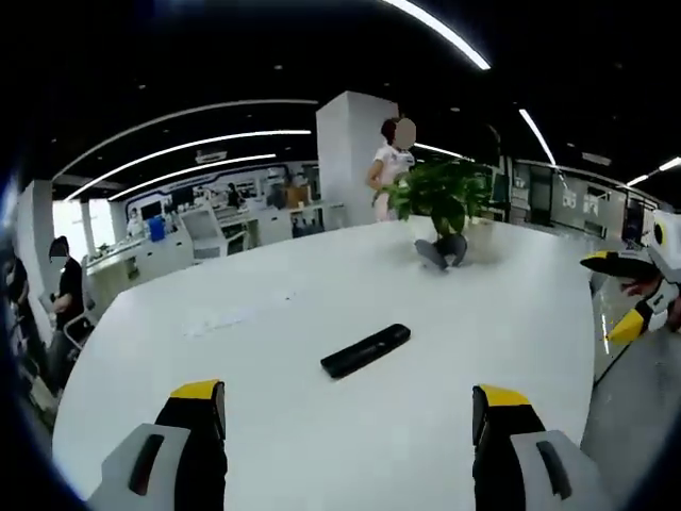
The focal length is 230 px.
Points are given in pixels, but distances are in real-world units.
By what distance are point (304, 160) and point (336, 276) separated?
4759mm

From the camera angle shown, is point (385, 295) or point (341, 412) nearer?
point (341, 412)

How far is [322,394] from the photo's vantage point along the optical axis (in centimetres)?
26.0

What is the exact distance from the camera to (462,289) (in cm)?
48.6

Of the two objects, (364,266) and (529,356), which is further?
(364,266)

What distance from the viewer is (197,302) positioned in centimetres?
51.5

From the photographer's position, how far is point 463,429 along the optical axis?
18.4 centimetres

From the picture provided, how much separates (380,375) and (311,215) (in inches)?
141.24

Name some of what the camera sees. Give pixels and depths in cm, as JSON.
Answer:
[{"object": "white table", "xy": [267, 318], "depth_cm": 43.7}, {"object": "potted green plant", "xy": [442, 196], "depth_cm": 61.4}, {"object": "person", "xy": [392, 165], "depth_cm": 144.5}, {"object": "slim black remote control", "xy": [366, 350], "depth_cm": 31.9}]

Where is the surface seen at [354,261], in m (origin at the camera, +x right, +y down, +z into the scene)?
(0.010, -0.035, 0.717)

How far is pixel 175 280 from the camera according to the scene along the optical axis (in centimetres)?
69.7

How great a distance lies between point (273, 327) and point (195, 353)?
17.1 cm

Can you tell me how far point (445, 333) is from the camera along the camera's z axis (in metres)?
0.350

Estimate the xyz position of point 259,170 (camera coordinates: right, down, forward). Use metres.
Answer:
(-1.978, -2.168, 4.165)

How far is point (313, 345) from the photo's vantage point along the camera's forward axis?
0.356 metres

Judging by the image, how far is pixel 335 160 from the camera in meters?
2.910

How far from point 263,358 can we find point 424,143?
14.444 ft

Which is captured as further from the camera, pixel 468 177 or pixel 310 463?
pixel 468 177
